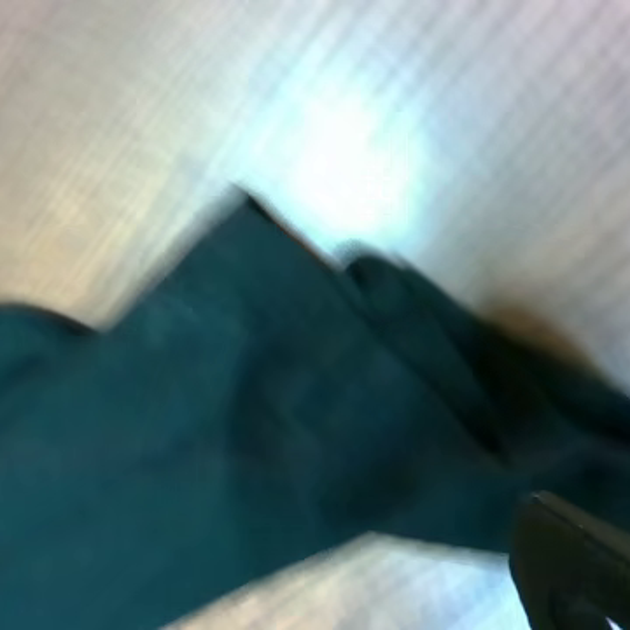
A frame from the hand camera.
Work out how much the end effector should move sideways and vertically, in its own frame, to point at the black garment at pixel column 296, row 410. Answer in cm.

2 centimeters right / 6 centimeters down.

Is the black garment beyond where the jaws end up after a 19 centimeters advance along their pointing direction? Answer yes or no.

No.

